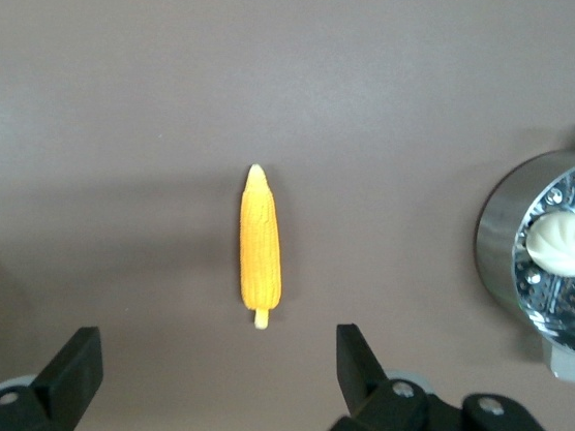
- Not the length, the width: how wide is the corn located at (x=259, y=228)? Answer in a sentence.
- It measures about 1.9 inches.
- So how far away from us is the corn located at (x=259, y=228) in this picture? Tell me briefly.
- About 19.1 inches from the camera.
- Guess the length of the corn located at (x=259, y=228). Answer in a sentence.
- I make the corn located at (x=259, y=228) about 8.3 inches.
